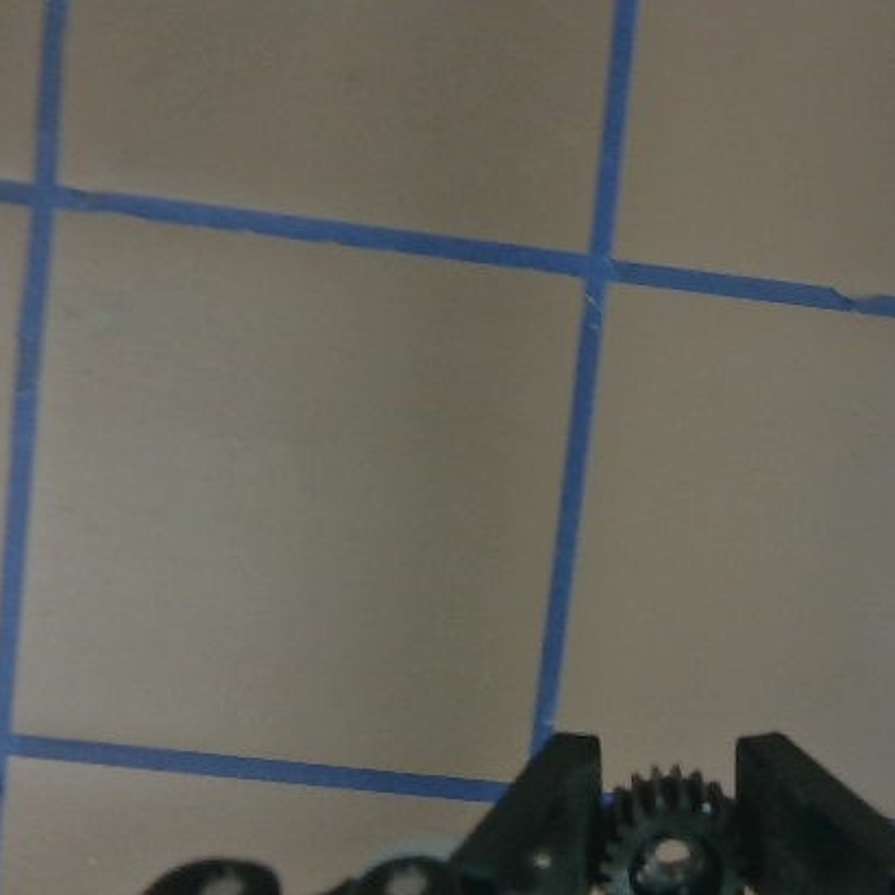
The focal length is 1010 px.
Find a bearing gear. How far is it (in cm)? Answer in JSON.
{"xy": [669, 867], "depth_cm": 14.1}
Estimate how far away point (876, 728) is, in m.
0.468
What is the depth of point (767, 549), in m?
0.459
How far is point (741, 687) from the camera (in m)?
0.464
